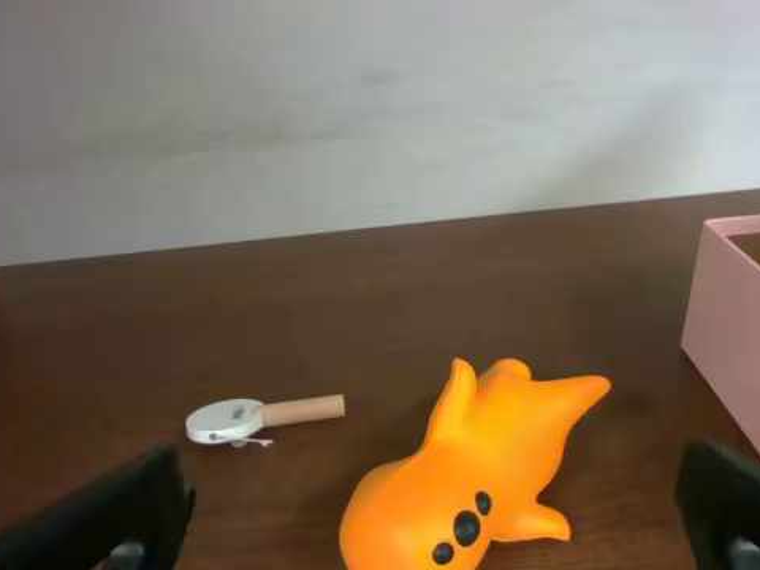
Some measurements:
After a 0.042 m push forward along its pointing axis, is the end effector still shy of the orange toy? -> yes
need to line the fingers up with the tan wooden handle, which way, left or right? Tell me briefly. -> Left, that's it.
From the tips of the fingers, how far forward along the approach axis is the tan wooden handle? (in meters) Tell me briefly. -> Roughly 0.199 m.
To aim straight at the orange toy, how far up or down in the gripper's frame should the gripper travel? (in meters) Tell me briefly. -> 0.102 m down.
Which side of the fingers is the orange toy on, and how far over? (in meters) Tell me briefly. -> Estimate: 0.002 m to the right.
